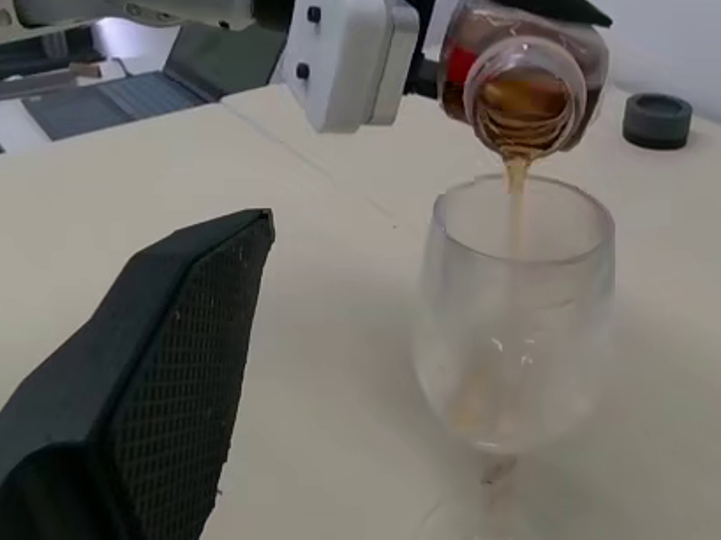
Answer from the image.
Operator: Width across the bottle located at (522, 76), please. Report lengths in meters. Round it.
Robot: 0.05 m wide.
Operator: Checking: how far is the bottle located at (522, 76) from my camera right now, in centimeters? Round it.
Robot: 22 cm.
